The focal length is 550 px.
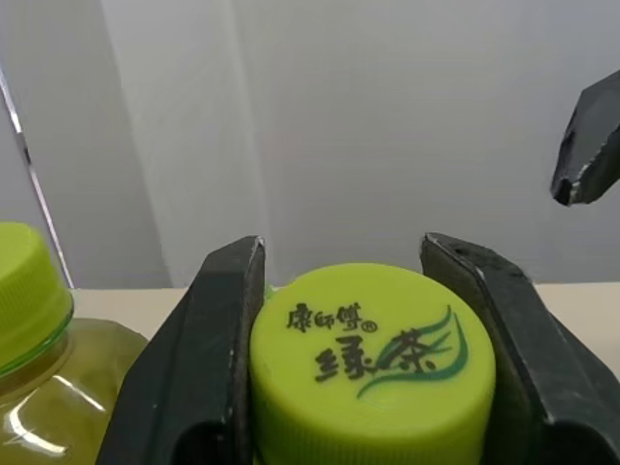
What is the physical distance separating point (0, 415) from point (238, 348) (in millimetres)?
61

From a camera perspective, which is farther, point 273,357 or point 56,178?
point 56,178

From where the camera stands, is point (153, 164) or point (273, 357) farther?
point (153, 164)

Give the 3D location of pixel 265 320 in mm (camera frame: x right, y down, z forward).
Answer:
(-6, 12, 73)

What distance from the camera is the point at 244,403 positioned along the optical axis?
0.220 feet

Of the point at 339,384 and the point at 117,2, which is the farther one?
the point at 117,2

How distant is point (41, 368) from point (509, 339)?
0.273ft

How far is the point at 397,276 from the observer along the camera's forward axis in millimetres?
78

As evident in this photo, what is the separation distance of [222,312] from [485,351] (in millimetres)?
34

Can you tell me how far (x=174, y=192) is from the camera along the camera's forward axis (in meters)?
0.832

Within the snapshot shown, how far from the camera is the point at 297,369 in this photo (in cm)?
6.6

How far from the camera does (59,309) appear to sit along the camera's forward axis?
0.101 metres

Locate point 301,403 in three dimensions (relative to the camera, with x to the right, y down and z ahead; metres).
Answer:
(-0.001, 0.019, 0.062)

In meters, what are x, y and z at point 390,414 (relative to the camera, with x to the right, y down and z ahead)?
(0.009, 0.019, 0.060)

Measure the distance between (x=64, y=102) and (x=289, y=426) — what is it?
799 mm

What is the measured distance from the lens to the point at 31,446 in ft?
0.333

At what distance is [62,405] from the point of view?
0.105m

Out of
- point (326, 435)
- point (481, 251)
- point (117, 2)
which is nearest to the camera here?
point (326, 435)

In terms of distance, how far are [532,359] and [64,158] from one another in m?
0.840

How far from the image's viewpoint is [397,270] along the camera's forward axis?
0.260ft

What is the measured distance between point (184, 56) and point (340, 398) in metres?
0.849

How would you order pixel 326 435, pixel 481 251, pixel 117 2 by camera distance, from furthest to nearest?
pixel 117 2, pixel 481 251, pixel 326 435

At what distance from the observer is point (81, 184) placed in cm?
81.0
